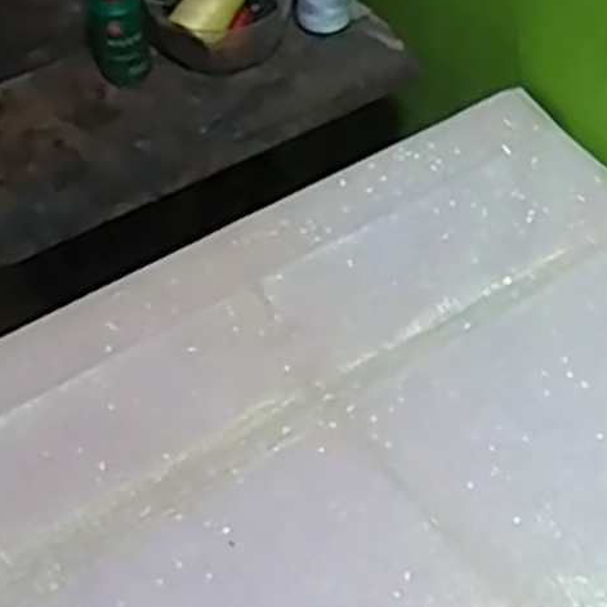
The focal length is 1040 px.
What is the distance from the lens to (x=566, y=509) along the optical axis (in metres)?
0.61

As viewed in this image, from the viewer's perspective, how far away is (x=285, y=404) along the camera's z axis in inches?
26.17

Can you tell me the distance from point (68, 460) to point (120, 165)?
26.4 cm

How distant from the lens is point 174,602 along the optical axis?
59.6 centimetres

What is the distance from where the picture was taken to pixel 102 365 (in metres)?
0.69

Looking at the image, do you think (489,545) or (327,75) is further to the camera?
(327,75)

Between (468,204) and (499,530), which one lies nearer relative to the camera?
(499,530)

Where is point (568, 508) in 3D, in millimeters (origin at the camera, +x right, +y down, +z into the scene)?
(158, 122, 613)

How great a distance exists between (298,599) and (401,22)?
512 millimetres

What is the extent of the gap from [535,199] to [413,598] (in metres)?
0.30

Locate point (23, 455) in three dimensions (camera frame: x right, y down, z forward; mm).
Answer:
(-172, 94, 659)

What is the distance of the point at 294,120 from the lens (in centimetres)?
83.4

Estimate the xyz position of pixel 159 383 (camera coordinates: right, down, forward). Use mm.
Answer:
(-92, 51, 680)

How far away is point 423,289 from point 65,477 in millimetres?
261

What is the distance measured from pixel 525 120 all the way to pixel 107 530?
421 mm

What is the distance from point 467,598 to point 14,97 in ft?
1.75

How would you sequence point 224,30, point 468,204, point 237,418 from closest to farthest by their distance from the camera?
point 237,418 → point 468,204 → point 224,30

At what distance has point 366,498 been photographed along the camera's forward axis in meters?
0.62

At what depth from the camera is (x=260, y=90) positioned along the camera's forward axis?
853mm

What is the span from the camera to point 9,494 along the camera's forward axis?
2.121 ft

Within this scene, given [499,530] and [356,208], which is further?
[356,208]

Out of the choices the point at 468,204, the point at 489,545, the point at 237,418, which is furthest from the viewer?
the point at 468,204

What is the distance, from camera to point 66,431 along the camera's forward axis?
0.67 meters
